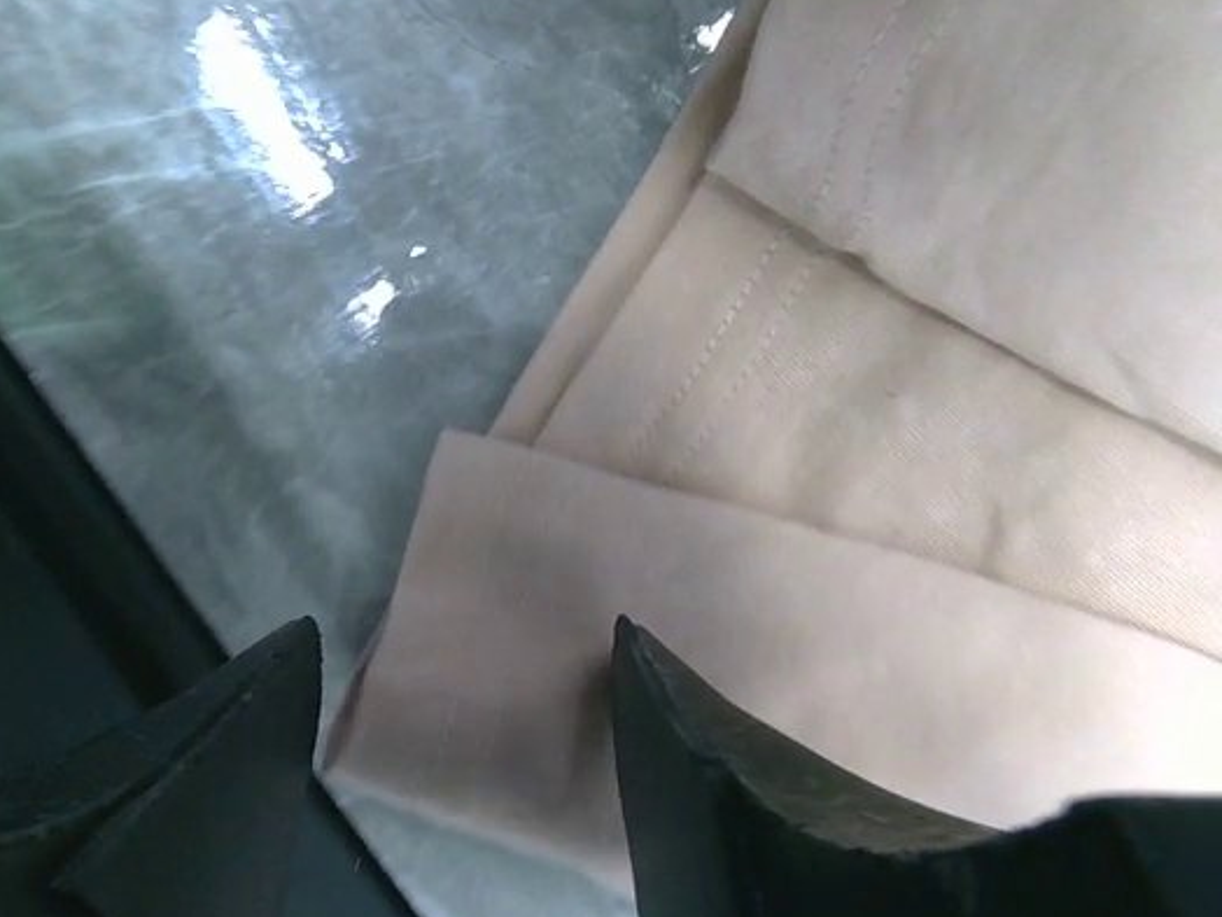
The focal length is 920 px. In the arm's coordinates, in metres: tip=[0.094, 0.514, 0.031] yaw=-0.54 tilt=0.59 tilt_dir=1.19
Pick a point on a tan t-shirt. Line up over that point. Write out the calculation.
Tan t-shirt: at (896, 327)
Going straight down, the gripper lands at: (470, 621)
Error right in the image ≈ 0.067 m
Error up in the image ≈ 0.050 m
Image right, in the arm's axes = (cos(yaw), sin(yaw)) = (cos(-0.54), sin(-0.54)) = (0.858, -0.514)
Image up, in the arm's axes = (-sin(yaw), cos(yaw)) = (0.514, 0.858)
Move = error right · image right + error up · image up = 0.067 · (0.858, -0.514) + 0.050 · (0.514, 0.858) = (0.083, 0.008) m
Goal = tip + move = (0.094, 0.514) + (0.083, 0.008) = (0.177, 0.522) m
Distance to move = √(0.083² + 0.008²) = 0.083 m
Lined up before moving (within 0.02 m)? 0.083 ≥ 0.02, so no
